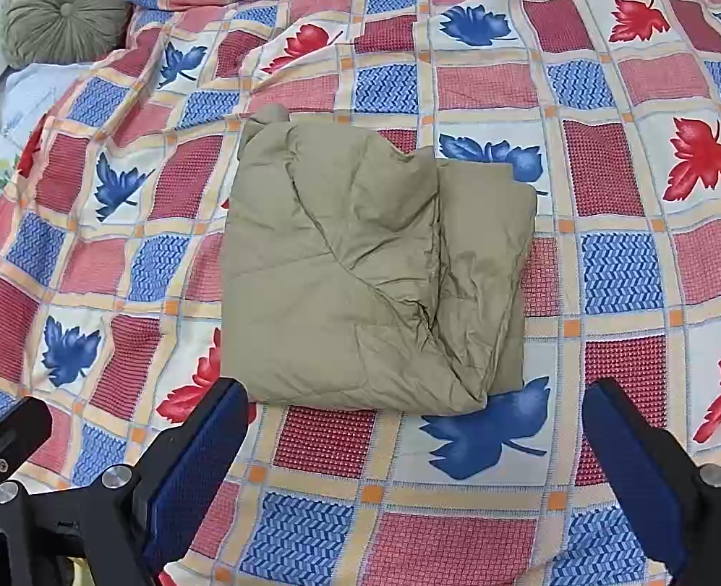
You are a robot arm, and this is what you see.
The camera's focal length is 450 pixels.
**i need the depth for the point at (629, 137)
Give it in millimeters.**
Looks like 497 mm.

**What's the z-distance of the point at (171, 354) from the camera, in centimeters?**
It's 51.9 cm away.

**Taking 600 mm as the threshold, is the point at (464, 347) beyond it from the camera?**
No

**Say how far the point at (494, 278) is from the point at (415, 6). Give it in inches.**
Somewhere around 22.4 in.

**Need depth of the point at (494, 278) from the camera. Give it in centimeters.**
Roughly 36.8 cm.

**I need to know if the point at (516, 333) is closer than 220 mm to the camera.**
No

